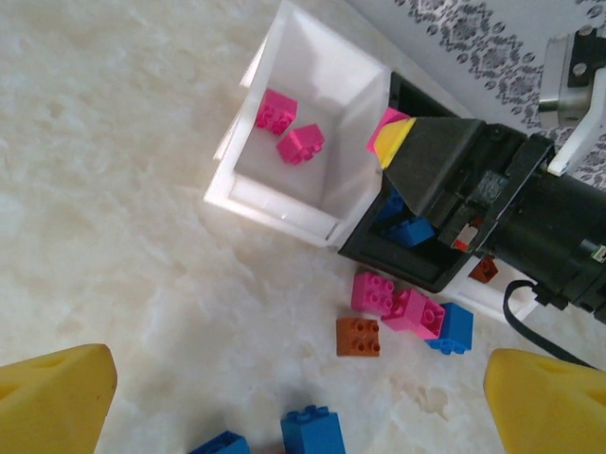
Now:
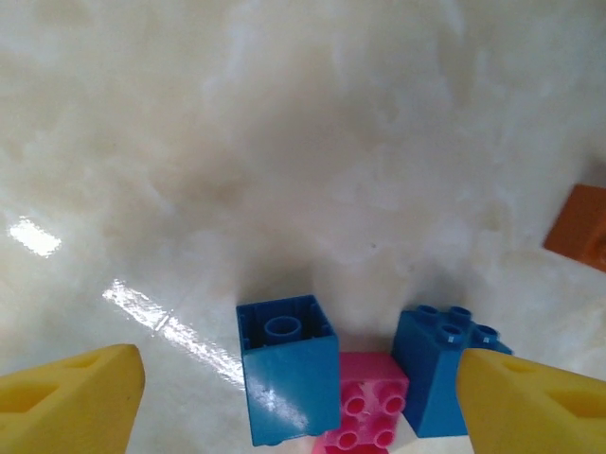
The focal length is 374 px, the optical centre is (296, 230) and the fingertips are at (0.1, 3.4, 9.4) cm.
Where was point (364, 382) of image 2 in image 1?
out of view
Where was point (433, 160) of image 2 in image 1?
[263, 334]
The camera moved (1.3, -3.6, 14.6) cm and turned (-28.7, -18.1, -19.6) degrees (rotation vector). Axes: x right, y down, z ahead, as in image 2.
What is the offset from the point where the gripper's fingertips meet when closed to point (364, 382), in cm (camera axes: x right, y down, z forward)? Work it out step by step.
In image 1: out of view, so can't triangulate
Estimated depth ~ 14.4 cm
Right of the camera = (x - centre x) * depth / focal length = (364 - 296) * 14.4 / 374 = 2.6 cm
Down from the camera = (y - centre y) * depth / focal length = (382 - 230) * 14.4 / 374 = 5.9 cm
Offset = (right, down, depth) - fingertips = (2.6, 5.9, 14.4) - (0.1, 3.4, 9.4) = (2.5, 2.5, 5.0) cm
Between the fingers? no
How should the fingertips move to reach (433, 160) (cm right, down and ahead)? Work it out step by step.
In image 1: (263, 334)
Lens distortion: small
Corrected for the turn = (263, 334) rotated by (28.7, 18.1, 19.6) degrees = (382, 148)
Disparity in x = 382 - 433 = -51 px
Pixels from centre = 382 - 296 = 86 px
Depth = (focal length * move right - pixels from centre * move ahead) / disparity = (374 * 1.3 - 86 * 14.6) / (-51) = (486.2 - 1255.6) / (-51) = -769.4 / (-51) = 15.1 cm
Right of the camera = (x - centre x) * depth / focal length = (433 - 296) * 15.1 / 374 = 5.5 cm
Down from the camera = (y - centre y) * depth / focal length = (160 - 230) * 15.1 / 374 = -2.8 cm
Offset = (right, down, depth) - fingertips = (5.5, -2.8, 15.1) - (0.1, 3.4, 9.4) = (5.4, -6.2, 5.7) cm
Between the fingers? no
